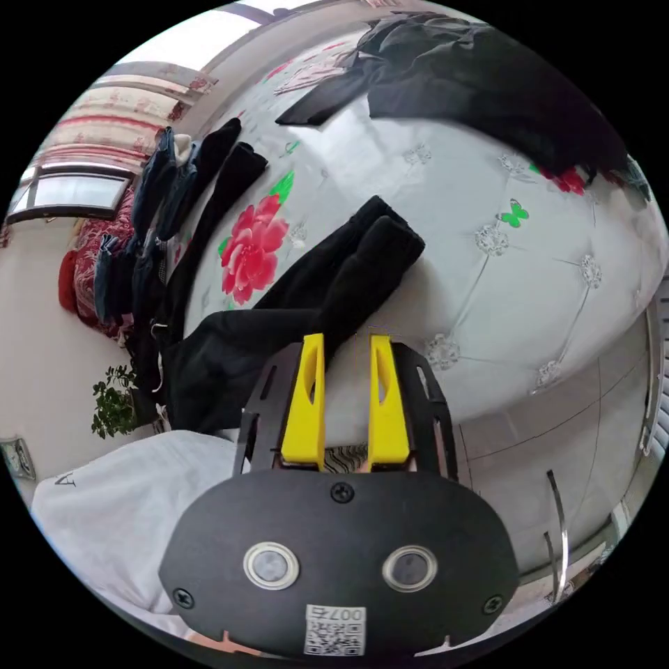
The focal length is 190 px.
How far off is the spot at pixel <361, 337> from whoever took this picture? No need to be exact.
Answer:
The spot at pixel <361, 337> appears at a camera distance of 20 cm.
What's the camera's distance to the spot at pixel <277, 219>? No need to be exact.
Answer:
The distance between the lens and the spot at pixel <277, 219> is 26 cm.
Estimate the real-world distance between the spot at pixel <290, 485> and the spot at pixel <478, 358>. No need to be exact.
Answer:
Straight-line distance, the spot at pixel <290, 485> to the spot at pixel <478, 358>: 17 cm.
